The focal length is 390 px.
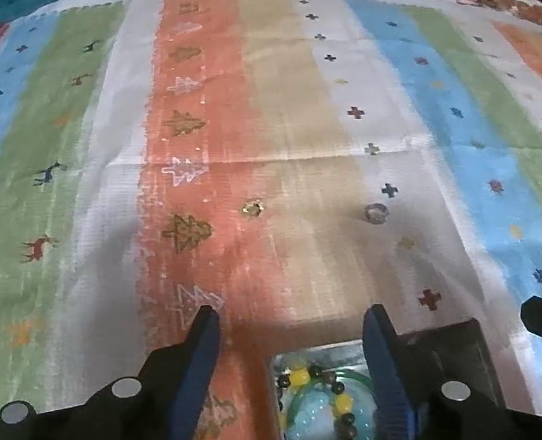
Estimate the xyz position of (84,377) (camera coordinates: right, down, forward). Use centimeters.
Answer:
(-13.3, 11.1, 23.8)

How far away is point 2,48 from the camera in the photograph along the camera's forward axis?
47.3 cm

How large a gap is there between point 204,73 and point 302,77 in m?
0.119

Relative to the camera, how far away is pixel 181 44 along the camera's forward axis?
1.563ft

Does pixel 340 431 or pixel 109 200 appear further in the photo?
pixel 109 200

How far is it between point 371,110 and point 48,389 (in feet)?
1.382

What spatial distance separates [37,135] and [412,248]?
0.406m

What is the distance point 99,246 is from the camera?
30.2cm

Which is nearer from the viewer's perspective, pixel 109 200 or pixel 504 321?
pixel 504 321

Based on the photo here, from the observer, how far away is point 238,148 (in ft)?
1.244

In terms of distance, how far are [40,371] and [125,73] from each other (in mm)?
353

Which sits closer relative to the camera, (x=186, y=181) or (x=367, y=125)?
(x=186, y=181)

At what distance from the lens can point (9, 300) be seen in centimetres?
26.7

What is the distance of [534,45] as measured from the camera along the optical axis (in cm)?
63.7

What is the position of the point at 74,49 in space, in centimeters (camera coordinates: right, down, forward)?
(-28.3, -24.2, 46.8)

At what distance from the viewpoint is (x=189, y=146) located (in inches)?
14.73

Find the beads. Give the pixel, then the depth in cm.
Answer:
(331,418), 23.7 cm

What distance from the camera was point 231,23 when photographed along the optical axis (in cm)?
51.7
